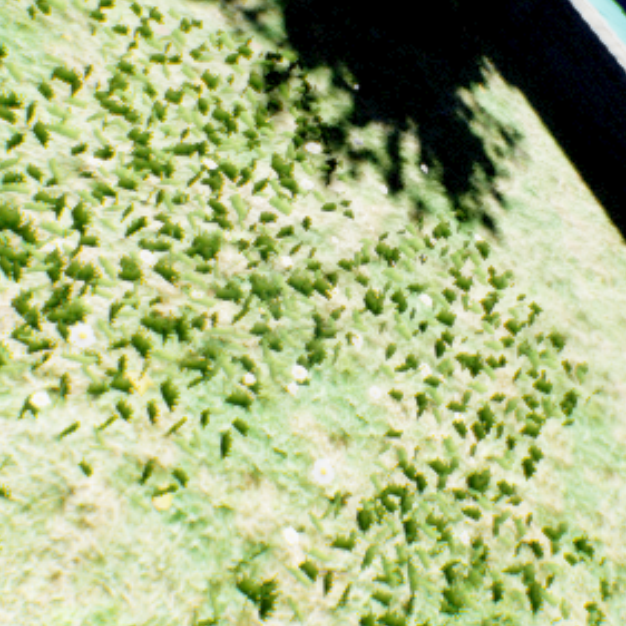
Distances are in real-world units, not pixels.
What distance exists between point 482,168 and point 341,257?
6.31 feet

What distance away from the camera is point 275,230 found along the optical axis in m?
3.60

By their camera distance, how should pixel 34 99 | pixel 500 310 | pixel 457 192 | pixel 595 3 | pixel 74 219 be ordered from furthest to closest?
pixel 595 3 > pixel 457 192 > pixel 500 310 > pixel 34 99 > pixel 74 219

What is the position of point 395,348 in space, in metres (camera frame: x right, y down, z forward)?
(0.41, 0.15, 3.51)

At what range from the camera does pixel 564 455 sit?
387cm

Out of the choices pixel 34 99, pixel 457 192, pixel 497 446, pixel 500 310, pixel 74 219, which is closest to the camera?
pixel 74 219

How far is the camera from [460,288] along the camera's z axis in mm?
4165

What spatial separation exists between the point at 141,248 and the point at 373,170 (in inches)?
68.5

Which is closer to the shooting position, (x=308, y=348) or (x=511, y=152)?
(x=308, y=348)

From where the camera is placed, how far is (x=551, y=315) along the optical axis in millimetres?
4549

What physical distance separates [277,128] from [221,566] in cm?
237

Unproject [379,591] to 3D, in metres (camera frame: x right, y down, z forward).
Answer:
(0.27, 1.00, 2.83)

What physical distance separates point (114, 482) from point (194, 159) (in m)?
1.63

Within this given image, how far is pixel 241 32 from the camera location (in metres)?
4.38

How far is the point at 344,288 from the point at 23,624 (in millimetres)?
1928

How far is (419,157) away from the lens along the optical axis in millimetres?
4728

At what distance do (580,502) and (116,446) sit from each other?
2.37m

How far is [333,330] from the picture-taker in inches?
133

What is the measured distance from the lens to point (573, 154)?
20.5ft

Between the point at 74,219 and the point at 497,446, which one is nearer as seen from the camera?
the point at 74,219

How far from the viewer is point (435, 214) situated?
445 centimetres

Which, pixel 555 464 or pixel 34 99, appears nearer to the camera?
pixel 34 99

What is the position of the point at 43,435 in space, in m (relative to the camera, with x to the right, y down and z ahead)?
(-0.85, 0.36, 2.55)
